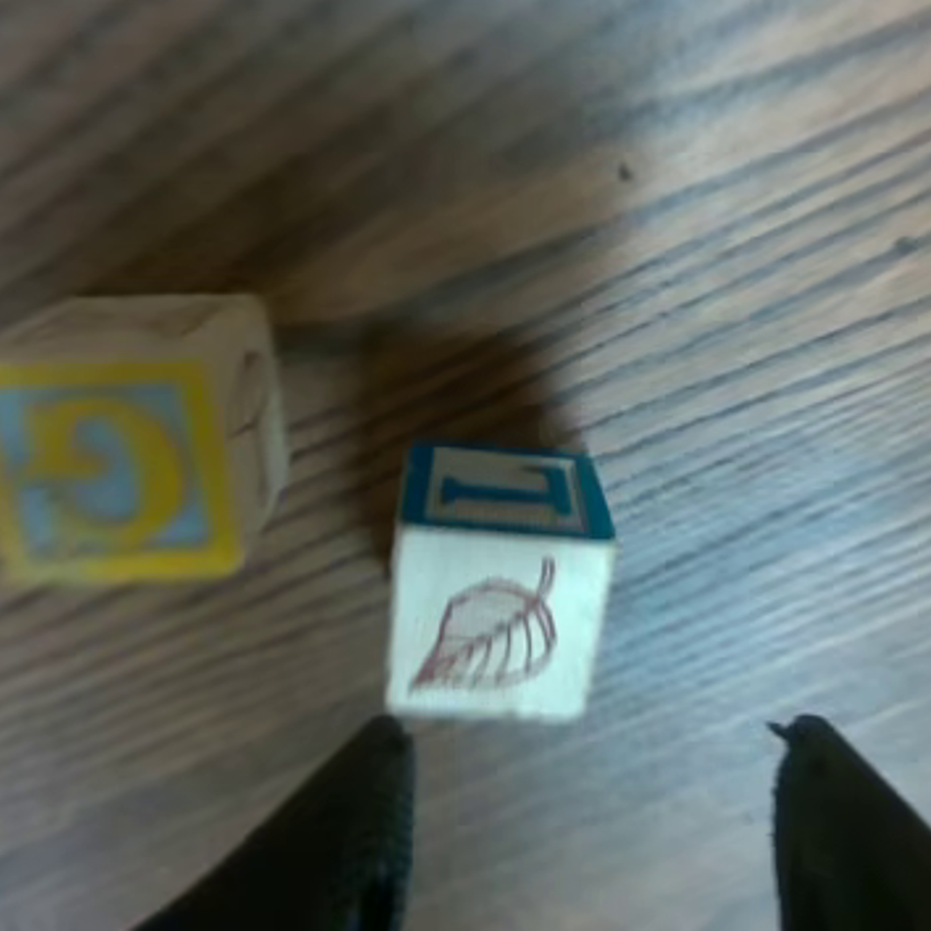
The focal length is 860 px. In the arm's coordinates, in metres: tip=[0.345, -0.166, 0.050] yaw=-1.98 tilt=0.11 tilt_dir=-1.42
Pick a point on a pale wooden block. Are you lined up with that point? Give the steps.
Pale wooden block: pixel (508, 535)
Where the gripper would land: (563, 651)
Error right in the image: about -0.006 m
Error up in the image: about 0.017 m
Image right, in the arm's axes = (cos(yaw), sin(yaw)) = (cos(-1.98), sin(-1.98)) = (-0.398, -0.917)
Image up, in the arm's axes = (-sin(yaw), cos(yaw)) = (0.917, -0.398)
Move = error right * image right + error up * image up = -0.006 * (-0.398, -0.917) + 0.017 * (0.917, -0.398) = (0.018, -0.001) m
Goal = tip + move = (0.345, -0.166) + (0.018, -0.001) = (0.363, -0.167) m
Distance to move = sqrt(0.018^2 + (-0.001)^2) = 0.018 m
Lined up (within 0.02 m)? 0.018 < 0.02, so yes
